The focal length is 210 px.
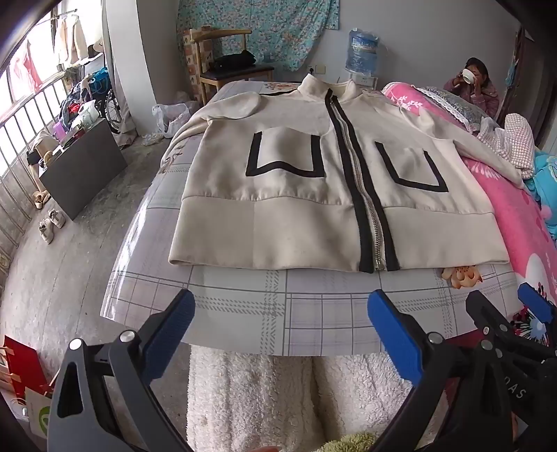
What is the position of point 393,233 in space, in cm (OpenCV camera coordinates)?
(13.6, -0.1, 22.8)

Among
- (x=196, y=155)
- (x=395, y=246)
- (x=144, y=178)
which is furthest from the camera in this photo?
(x=144, y=178)

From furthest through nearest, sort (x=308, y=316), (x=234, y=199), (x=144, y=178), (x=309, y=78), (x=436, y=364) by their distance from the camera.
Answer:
(x=144, y=178), (x=309, y=78), (x=234, y=199), (x=308, y=316), (x=436, y=364)

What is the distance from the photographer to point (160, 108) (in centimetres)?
116.5

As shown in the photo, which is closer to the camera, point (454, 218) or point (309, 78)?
point (454, 218)

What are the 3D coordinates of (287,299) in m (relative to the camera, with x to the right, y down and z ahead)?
(0.008, 0.062, 0.198)

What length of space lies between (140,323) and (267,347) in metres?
0.133

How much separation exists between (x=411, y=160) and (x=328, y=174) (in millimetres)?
186

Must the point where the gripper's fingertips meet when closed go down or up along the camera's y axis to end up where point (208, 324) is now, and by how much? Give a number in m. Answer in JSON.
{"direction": "down", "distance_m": 0.051}

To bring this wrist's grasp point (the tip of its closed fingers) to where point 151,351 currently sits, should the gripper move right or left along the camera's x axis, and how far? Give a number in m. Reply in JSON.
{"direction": "left", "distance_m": 0.047}

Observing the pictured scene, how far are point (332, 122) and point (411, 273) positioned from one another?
0.344 metres

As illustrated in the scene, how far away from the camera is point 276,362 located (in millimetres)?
179

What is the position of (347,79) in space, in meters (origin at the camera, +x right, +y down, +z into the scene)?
(0.579, -1.295, 1.372)

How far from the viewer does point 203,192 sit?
25.8 cm

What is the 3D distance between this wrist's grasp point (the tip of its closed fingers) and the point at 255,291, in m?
0.078

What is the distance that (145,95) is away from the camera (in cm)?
111.4

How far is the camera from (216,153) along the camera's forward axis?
317mm

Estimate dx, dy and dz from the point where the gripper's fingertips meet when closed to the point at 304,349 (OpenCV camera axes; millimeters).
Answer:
(23, 68, 41)

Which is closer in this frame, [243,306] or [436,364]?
[436,364]

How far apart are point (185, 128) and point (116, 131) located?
1.732 metres

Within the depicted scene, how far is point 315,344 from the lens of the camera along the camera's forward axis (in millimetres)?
173

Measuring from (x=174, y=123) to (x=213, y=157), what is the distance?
128.2cm

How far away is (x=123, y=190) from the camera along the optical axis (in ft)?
3.325

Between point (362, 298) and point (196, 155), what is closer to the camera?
point (362, 298)

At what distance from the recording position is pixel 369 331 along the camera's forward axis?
0.176 metres

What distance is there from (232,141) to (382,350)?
1.219 ft

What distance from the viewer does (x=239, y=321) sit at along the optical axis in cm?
18.5
